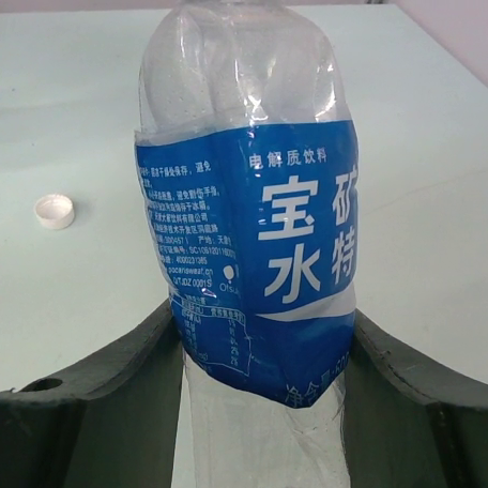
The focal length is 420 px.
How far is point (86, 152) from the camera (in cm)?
42.4
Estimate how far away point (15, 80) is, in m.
0.47
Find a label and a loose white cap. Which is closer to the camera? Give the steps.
Label: pixel (249, 246), depth ≈ 8.8 cm
Loose white cap: pixel (54, 210), depth ≈ 37.1 cm
Compare the depths: 8.8 < 37.1
Closer to the camera: label
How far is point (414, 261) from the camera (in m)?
0.41
